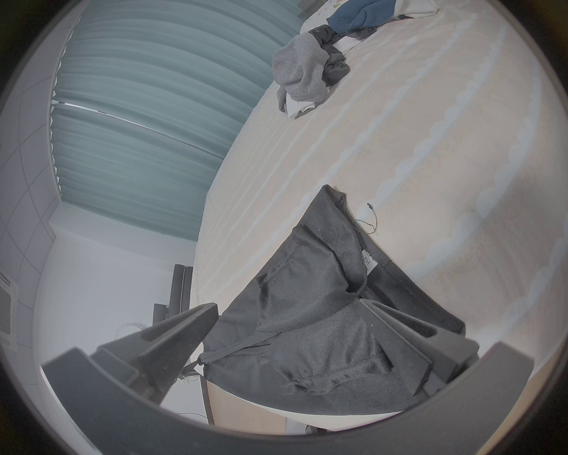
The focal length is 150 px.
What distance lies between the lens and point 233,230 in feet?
1.44

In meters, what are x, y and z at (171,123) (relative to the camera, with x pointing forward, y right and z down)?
(1.052, -1.047, -0.975)

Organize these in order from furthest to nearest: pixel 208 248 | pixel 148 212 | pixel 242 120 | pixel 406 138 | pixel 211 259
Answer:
pixel 148 212 > pixel 242 120 > pixel 208 248 > pixel 211 259 > pixel 406 138

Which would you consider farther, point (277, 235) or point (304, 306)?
point (277, 235)

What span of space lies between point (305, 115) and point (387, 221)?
29.9 cm

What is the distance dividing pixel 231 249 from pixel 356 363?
1.280 ft

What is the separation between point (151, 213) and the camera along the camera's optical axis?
5.670 feet

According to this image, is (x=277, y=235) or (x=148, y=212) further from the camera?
(x=148, y=212)

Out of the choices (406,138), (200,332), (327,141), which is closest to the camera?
(200,332)

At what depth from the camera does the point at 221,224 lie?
1.911 feet

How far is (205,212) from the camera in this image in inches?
45.45

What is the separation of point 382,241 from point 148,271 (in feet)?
8.81

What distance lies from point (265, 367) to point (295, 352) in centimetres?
7.2

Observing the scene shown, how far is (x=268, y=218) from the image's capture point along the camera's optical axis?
0.973 feet

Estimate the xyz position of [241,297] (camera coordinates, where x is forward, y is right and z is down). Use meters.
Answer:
(0.264, -0.078, 0.129)

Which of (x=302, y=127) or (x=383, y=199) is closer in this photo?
(x=383, y=199)

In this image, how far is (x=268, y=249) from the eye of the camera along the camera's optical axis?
26.8cm

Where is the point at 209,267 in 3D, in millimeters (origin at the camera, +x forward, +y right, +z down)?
(592, -313, 162)

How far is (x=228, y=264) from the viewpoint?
0.41 meters

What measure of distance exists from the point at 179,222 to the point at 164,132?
129.0cm

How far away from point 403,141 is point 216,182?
4.040 feet

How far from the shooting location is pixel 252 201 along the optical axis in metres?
0.38

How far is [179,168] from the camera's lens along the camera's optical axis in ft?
4.66
